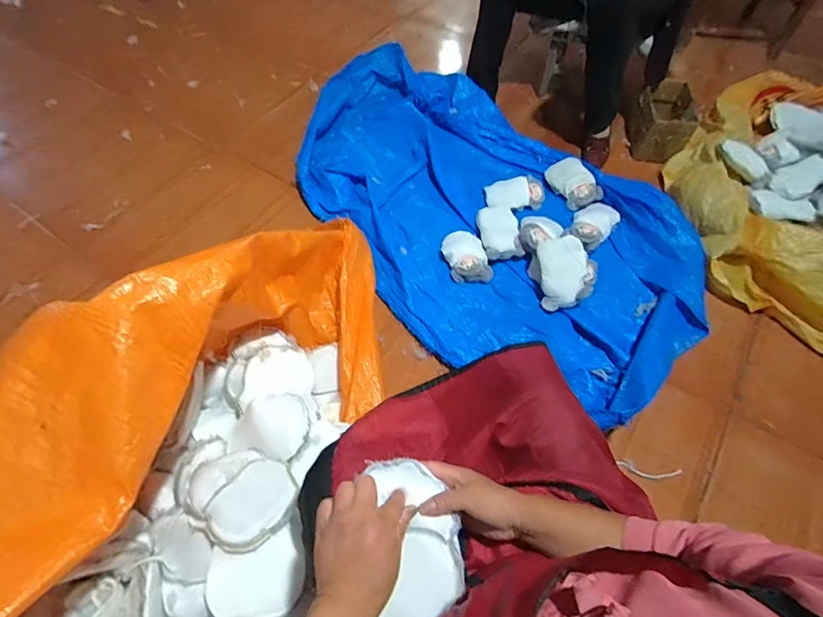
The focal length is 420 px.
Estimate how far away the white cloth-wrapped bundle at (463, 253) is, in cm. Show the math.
Opposite edges: (458, 230), (479, 282)
Actual size ≈ 16.7 cm
Size in the image = √((479 − 458)² + (282 − 230)²) = 56 px
Depth = focal length × actual size / size in the image = 420 × 16.7 / 56 = 125.2 cm
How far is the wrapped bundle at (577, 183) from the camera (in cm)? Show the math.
Opposite edges: (557, 161), (589, 204)
Actual size ≈ 17.7 cm
Size in the image = √((589 − 557)² + (204 − 161)²) = 54 px
Depth = focal length × actual size / size in the image = 420 × 17.7 / 54 = 137.7 cm
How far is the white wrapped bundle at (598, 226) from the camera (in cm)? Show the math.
Opposite edges: (579, 239), (612, 207)
Actual size ≈ 14.5 cm
Size in the image = √((612 − 579)² + (239 − 207)²) = 46 px
Depth = focal length × actual size / size in the image = 420 × 14.5 / 46 = 132.4 cm
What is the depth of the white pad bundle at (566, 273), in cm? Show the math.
Opposite edges: (567, 234), (567, 308)
Actual size ≈ 20.6 cm
Size in the image = 308 − 234 = 74 px
Depth = focal length × actual size / size in the image = 420 × 20.6 / 74 = 116.9 cm
